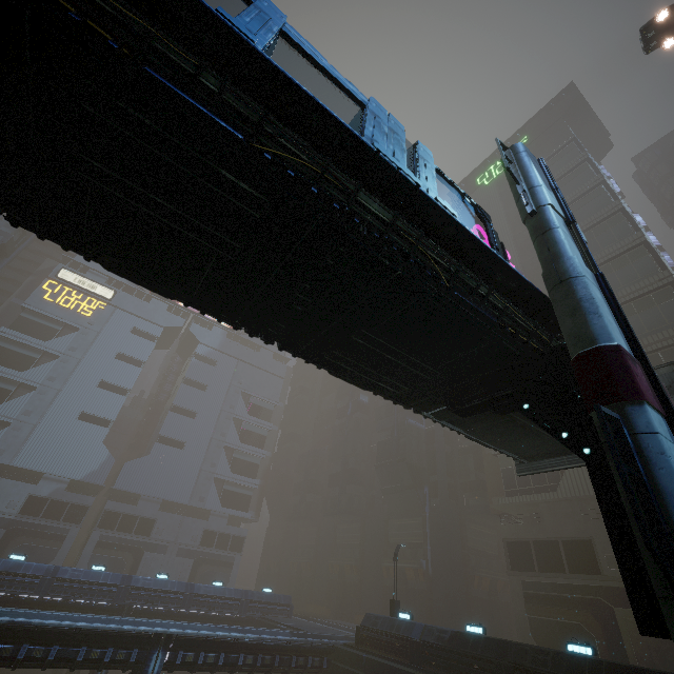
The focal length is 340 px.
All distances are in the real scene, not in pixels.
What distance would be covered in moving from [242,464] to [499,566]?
1853 inches

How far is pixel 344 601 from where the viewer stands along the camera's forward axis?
45719 millimetres

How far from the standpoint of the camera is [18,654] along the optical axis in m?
16.9

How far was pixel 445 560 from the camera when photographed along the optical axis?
37.1 meters

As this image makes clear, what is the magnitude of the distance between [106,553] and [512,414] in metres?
63.4

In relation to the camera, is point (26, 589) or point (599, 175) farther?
point (599, 175)

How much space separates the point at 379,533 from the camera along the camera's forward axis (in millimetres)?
46406

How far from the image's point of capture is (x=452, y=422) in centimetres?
1145

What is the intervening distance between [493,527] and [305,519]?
29.8m

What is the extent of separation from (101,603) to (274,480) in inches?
1743

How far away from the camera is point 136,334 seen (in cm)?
6644

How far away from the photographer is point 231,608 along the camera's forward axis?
115 feet

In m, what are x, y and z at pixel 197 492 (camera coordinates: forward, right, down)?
(60.31, -24.97, 27.80)

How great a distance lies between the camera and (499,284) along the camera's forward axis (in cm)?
734

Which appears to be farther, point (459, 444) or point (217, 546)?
point (217, 546)

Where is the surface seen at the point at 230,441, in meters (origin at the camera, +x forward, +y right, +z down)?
(67.56, -21.43, 21.01)

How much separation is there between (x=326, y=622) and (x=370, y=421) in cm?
2777

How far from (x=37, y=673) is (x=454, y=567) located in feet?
214

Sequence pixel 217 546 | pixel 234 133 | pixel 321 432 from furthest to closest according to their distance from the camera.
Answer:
pixel 321 432 → pixel 217 546 → pixel 234 133

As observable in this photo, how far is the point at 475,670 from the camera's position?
58.7 ft

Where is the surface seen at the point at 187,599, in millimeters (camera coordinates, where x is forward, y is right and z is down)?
(33031, -14606, 25754)

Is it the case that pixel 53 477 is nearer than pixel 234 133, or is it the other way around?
pixel 234 133

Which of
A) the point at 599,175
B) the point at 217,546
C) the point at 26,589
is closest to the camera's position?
the point at 26,589
